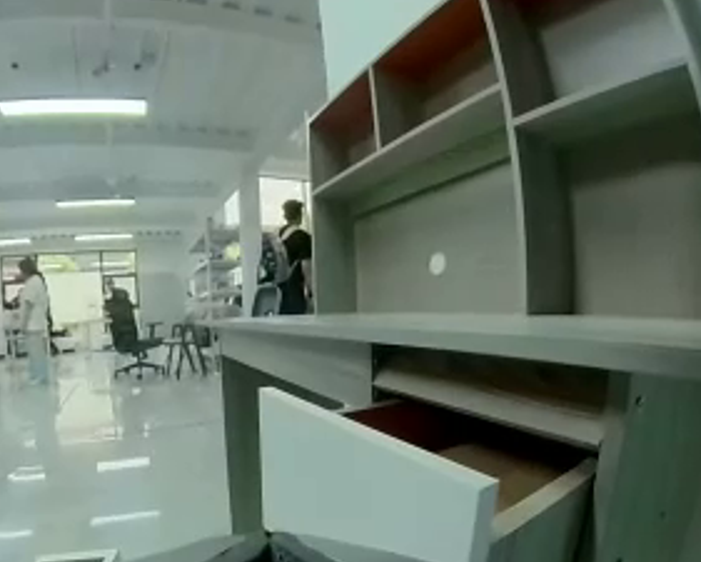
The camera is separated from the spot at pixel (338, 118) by 100 cm.
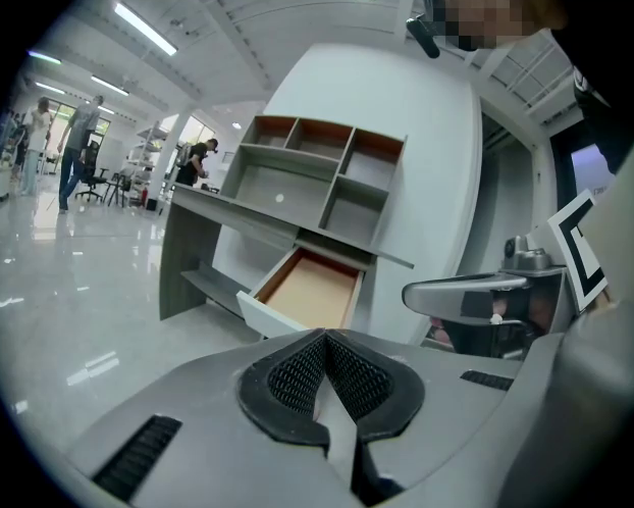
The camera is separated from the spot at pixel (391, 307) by 75 cm.
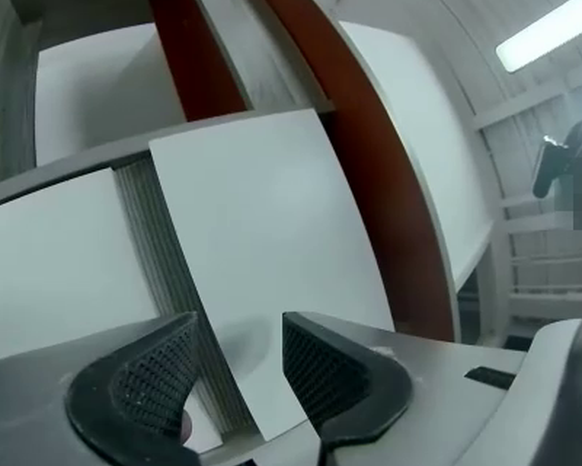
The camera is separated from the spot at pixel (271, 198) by 12 cm.
